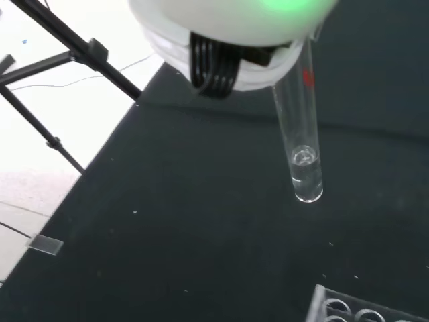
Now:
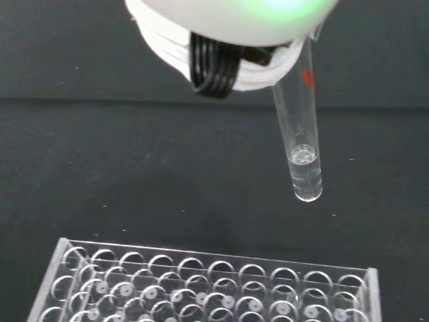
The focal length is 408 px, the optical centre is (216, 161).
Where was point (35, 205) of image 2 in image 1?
[256, 230]
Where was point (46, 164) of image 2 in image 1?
[265, 186]
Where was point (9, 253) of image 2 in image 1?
[232, 277]
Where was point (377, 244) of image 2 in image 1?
out of view
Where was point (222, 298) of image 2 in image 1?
out of view
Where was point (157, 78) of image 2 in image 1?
[383, 103]
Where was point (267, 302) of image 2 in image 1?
out of view
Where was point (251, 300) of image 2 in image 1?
out of view
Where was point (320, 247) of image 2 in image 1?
out of view
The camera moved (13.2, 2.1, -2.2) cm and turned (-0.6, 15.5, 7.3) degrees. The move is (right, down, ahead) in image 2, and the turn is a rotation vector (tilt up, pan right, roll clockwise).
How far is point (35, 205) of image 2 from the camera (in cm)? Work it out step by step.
In image 1: (256, 230)
Lens distortion: small
With the camera's turn undone = (256, 230) rotated by (0.6, -15.5, -7.3) degrees = (153, 228)
Disparity in x = 153 - 35 = 118 px
Pixels from centre = 153 - 216 = -63 px
Depth = (focal length · move right - pixels from centre · move ahead) / disparity = (408 · 13.2 - (-63) · (-2.2)) / 118 = (5385.6 - 138.6) / 118 = 5247 / 118 = 44.5 cm
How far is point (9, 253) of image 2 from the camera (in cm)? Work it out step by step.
In image 1: (232, 277)
Lens distortion: small
With the camera's turn undone = (232, 277) rotated by (0.6, -15.5, -7.3) degrees = (135, 279)
Disparity in x = 135 - 9 = 126 px
Pixels from centre = 135 - 216 = -81 px
Depth = (focal length · move right - pixels from centre · move ahead) / disparity = (408 · 13.2 - (-81) · (-2.2)) / 126 = (5385.6 - 178.2) / 126 = 5207.4 / 126 = 41.3 cm
